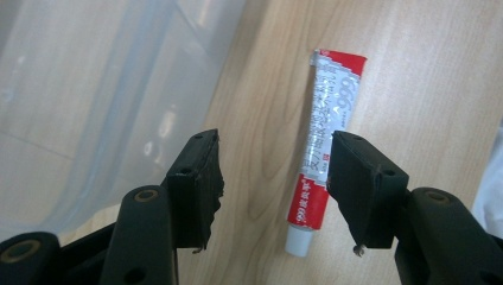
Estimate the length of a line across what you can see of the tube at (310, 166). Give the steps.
Real span ≈ 12.8 cm
Endpoints: (289, 252), (340, 52)
Span in pixels = √((340 − 289)² + (252 − 52)²) = 206 px
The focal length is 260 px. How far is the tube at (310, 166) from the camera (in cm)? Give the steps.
Depth = focal length × real span / span in pixels = 260 × 12.8 / 206 = 16.2 cm
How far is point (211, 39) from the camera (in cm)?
18.0
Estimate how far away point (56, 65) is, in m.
0.19
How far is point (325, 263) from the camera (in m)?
0.17
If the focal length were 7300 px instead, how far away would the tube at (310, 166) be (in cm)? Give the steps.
Depth = focal length × real span / span in pixels = 7300 × 12.8 / 206 = 453.6 cm
